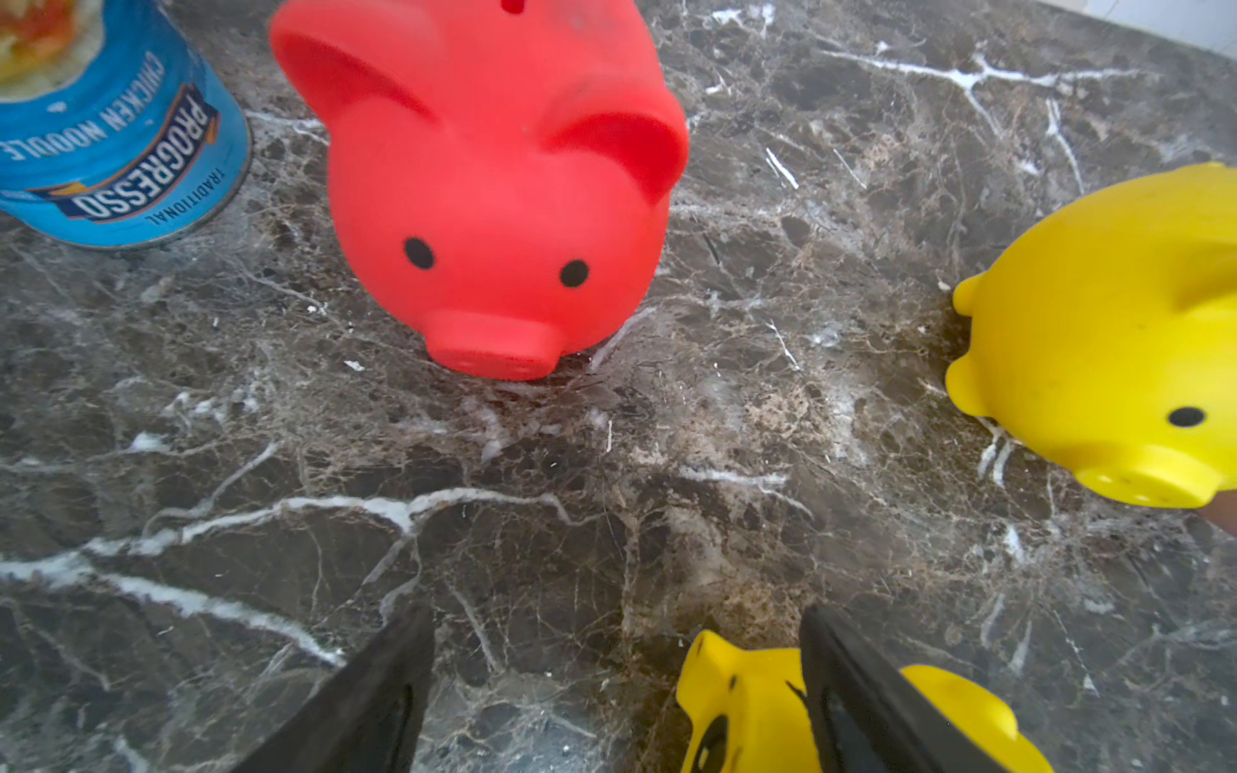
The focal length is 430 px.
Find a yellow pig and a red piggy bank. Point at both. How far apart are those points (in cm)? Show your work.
Yellow pig: at (1097, 363), depth: about 14.9 cm
Red piggy bank: at (500, 114), depth: about 9.0 cm
Difference in the image plane: about 19.6 cm
Depth difference = 14.9 - 9.0 = 5.9 cm
Straight-line distance = sqrt(difference in the image plane^2 + depth difference^2) = sqrt(19.6^2 + 5.9^2) = 20.5 cm
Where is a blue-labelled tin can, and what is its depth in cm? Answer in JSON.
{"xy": [122, 122], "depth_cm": 13.6}
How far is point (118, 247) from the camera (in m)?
0.164
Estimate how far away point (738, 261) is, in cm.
21.3
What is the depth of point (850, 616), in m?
0.178
